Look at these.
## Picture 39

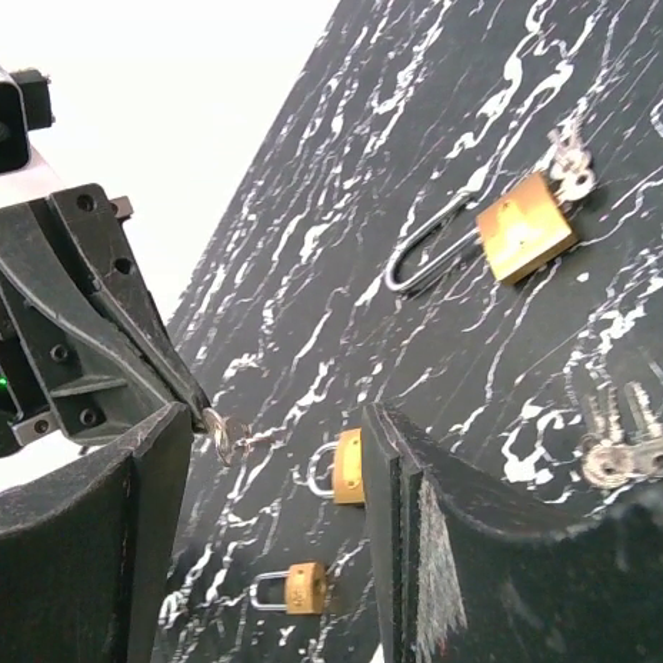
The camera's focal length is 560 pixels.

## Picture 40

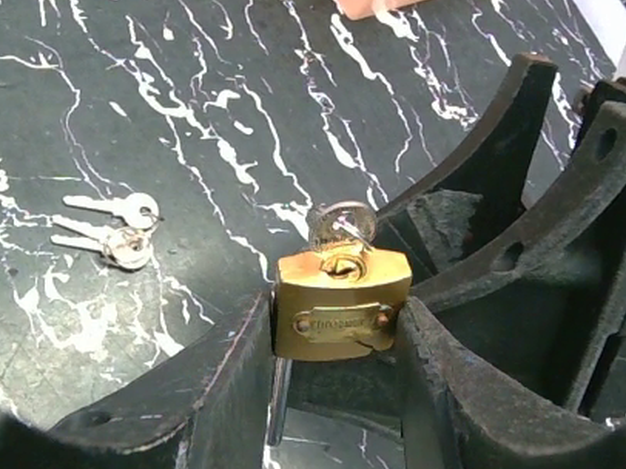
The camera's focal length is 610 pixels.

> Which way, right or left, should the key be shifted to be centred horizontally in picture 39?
left
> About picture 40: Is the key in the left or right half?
left
